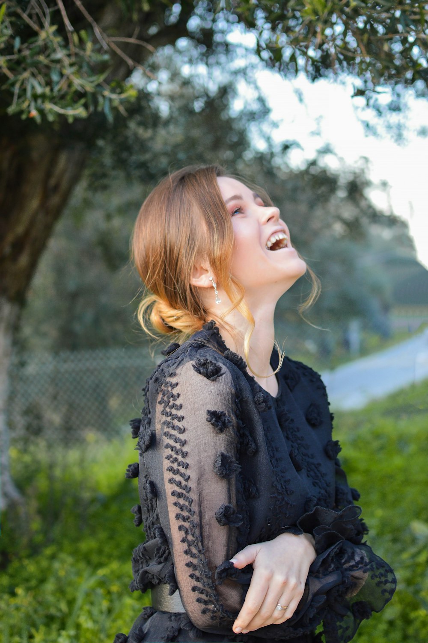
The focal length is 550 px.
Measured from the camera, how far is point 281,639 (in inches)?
52.4

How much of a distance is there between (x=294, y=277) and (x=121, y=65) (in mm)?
2122

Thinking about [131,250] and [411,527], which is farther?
[411,527]

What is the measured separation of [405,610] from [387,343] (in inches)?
294

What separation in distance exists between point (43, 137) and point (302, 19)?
1.78 metres

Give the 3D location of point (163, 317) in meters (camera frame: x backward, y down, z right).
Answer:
(-1.72, -0.01, -0.16)

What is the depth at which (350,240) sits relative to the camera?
5691 mm

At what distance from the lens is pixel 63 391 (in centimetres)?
674

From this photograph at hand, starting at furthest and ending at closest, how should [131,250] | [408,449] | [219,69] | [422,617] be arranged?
1. [408,449]
2. [219,69]
3. [422,617]
4. [131,250]

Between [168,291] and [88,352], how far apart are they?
18.4ft

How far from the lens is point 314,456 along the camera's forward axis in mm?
1562

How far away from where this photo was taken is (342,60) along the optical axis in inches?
73.3

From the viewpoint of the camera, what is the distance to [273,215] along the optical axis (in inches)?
63.9

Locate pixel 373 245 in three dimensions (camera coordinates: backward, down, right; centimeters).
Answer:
(-1327, -185, 386)

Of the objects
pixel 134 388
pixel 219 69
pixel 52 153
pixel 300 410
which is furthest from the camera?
pixel 134 388

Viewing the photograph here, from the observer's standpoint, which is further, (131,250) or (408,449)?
(408,449)

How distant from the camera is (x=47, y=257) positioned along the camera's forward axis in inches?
286

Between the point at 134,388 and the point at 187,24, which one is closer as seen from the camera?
the point at 187,24

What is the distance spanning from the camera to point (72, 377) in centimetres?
670

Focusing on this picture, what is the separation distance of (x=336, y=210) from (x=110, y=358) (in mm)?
3392

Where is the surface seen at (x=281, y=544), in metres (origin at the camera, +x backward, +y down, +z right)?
(-1.29, 0.53, 0.16)

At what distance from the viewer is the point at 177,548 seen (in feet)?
4.01
